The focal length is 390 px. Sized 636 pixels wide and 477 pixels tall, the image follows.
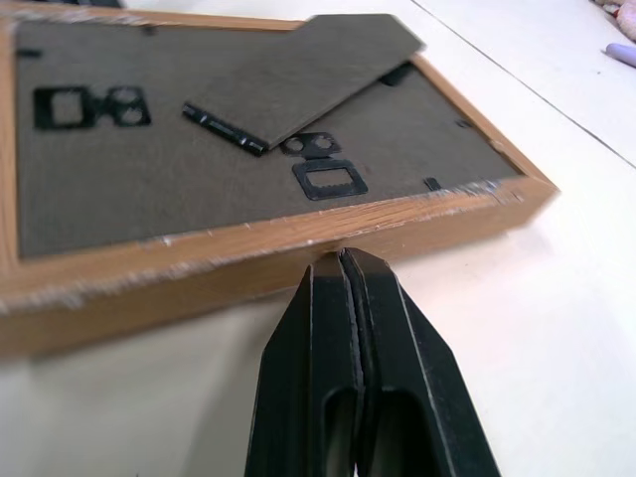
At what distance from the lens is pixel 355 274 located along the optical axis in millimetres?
78

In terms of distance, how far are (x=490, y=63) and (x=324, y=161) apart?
23.9 cm

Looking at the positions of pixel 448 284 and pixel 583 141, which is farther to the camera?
pixel 583 141

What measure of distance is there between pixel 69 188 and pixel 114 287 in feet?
0.106

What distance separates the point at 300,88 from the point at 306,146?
2.8 cm

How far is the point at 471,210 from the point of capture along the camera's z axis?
12.5cm

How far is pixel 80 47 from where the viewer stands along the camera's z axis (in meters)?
0.133

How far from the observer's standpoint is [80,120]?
109 millimetres

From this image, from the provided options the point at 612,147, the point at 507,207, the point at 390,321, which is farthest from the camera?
the point at 612,147

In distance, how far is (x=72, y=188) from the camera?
3.61 inches

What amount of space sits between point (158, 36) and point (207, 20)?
0.032 metres

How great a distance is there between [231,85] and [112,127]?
0.136 ft

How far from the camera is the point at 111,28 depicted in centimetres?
14.7

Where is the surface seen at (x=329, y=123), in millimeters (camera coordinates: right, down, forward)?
(6, -41, 140)

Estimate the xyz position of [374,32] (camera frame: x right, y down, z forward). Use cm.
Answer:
(2.9, -9.8, 18.5)

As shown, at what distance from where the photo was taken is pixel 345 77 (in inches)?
6.10

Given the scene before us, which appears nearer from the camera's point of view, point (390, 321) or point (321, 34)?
point (390, 321)

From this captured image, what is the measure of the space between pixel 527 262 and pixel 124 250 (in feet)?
0.502

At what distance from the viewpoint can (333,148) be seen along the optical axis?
131mm

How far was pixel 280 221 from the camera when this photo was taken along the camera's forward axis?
0.098m

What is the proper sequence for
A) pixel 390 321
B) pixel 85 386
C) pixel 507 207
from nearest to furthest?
pixel 390 321
pixel 85 386
pixel 507 207

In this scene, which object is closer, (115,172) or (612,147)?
(115,172)

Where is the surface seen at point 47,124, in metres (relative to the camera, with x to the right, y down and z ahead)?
(-0.071, -0.030, 0.104)
